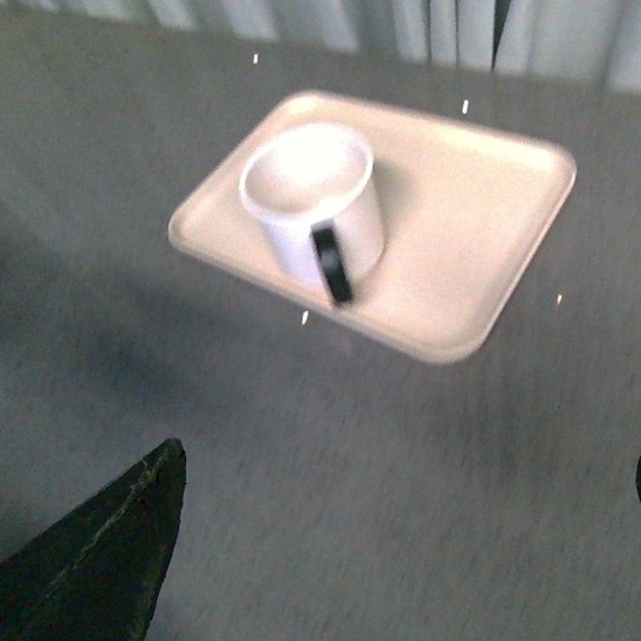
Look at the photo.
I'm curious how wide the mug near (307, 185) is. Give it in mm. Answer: My estimate is 84 millimetres.
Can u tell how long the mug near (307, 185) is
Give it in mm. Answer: Estimated 119 millimetres.
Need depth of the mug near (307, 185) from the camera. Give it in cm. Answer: About 42.5 centimetres.
